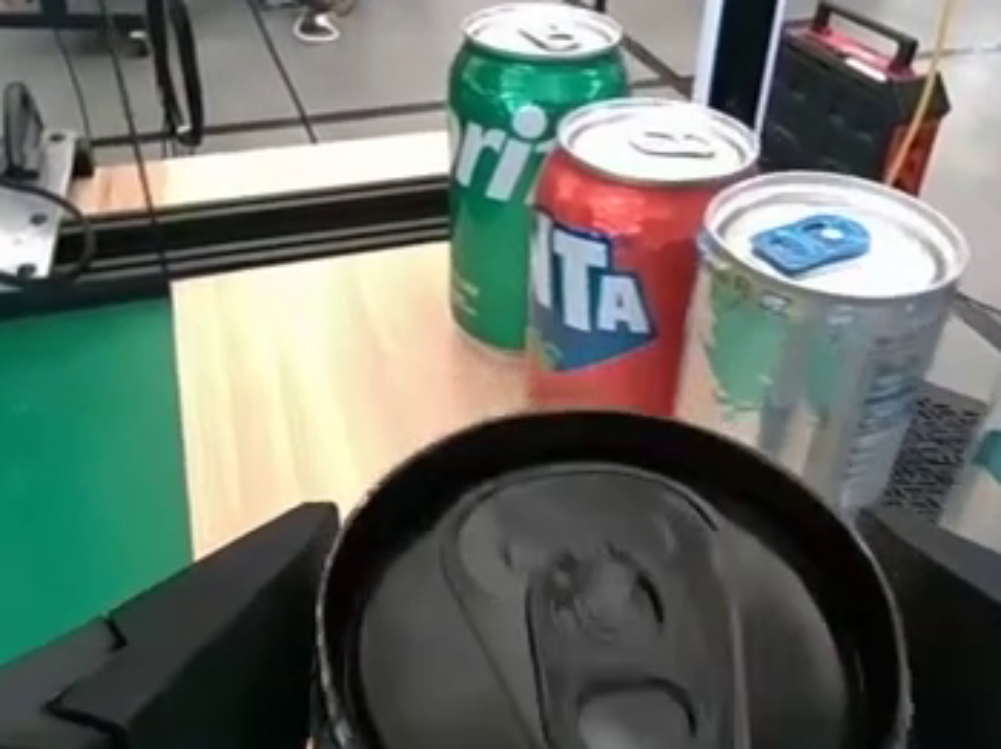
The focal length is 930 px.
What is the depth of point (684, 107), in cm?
26.2
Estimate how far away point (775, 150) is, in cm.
235.0
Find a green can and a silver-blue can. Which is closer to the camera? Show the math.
Green can: pixel (520, 139), depth ≈ 30.9 cm
Silver-blue can: pixel (821, 322), depth ≈ 17.9 cm
Depths: 17.9 < 30.9
Closer: silver-blue can
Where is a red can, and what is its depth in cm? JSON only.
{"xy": [635, 253], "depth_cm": 24.0}
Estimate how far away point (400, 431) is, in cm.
33.7
